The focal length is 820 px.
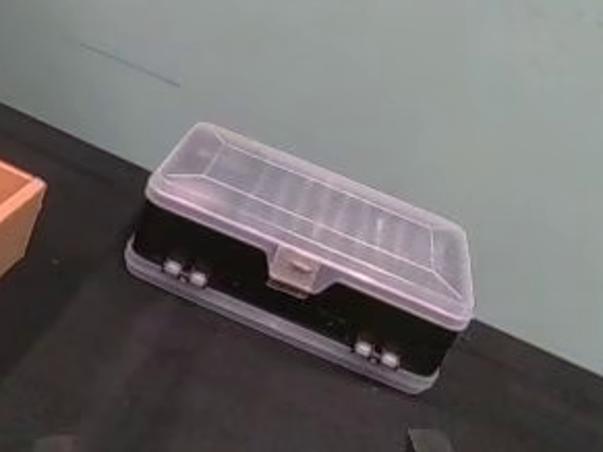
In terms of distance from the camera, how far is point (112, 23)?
2.345 feet

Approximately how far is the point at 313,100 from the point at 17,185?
40.1cm

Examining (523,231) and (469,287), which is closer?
(469,287)

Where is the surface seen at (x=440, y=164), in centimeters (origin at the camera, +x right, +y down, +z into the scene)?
(11.4, -5.2, 70.7)

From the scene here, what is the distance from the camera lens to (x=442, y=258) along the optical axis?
1.308 ft

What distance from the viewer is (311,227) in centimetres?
37.5

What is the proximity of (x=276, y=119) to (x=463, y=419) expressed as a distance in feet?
1.288

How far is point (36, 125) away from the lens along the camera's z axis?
0.456 metres

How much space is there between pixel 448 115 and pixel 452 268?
0.318 metres

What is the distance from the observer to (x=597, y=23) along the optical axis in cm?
63.8

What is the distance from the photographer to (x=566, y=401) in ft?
1.417

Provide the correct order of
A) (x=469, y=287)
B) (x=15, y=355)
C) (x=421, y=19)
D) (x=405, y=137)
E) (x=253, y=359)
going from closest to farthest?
(x=15, y=355), (x=253, y=359), (x=469, y=287), (x=421, y=19), (x=405, y=137)

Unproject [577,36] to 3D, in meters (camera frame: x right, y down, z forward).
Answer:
(0.206, -0.144, 0.644)

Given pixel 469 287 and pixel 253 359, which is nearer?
pixel 253 359

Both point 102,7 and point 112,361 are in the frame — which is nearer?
point 112,361

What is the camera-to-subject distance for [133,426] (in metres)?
0.299

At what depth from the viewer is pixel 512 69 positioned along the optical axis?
663mm

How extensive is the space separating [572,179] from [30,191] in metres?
0.488

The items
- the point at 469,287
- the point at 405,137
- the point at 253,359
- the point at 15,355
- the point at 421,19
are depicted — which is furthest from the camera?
the point at 405,137

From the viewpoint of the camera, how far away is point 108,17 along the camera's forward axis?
71.3 cm

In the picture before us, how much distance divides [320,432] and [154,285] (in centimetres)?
10.0

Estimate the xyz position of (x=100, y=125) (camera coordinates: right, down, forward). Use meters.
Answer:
(-0.192, -0.096, 0.761)

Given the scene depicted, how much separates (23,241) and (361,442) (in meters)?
0.165
